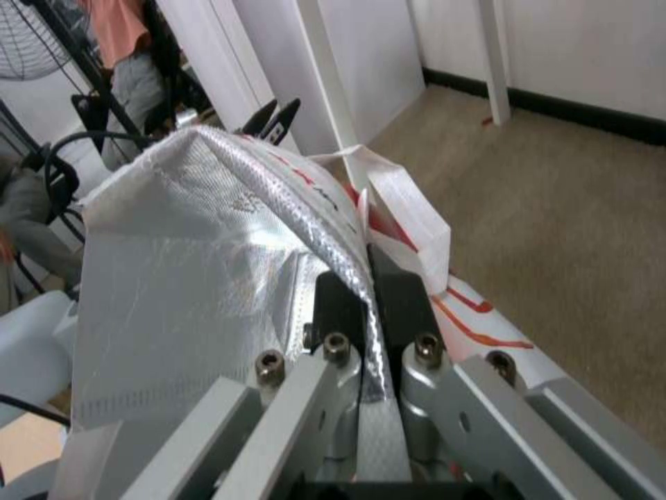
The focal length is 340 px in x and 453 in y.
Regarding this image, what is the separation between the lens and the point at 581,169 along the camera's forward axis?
85.0cm

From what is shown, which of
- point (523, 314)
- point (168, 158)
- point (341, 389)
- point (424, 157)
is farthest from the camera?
point (424, 157)

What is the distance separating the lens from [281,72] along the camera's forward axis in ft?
4.084

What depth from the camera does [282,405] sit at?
0.075 m

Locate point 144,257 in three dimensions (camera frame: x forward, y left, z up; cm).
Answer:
(17.2, 9.6, -0.2)

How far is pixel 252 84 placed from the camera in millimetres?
1174

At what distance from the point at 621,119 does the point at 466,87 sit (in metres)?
0.542

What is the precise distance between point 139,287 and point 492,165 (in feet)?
3.422

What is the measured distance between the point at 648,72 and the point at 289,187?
0.991 meters

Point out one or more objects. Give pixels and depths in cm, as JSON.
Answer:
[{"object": "white strap handle", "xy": [410, 207], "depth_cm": 20.7}, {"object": "bag", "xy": [195, 263], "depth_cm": 18.0}]

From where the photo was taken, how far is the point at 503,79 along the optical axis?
103.6 cm

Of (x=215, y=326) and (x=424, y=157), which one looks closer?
(x=215, y=326)

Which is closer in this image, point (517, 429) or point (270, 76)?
point (517, 429)

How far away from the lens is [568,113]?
0.946 metres

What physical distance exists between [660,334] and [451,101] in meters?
0.914

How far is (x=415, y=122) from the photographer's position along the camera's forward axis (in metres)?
1.346

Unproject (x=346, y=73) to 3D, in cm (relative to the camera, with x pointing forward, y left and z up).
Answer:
(129.8, -5.7, 52.0)

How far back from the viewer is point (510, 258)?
0.810 meters
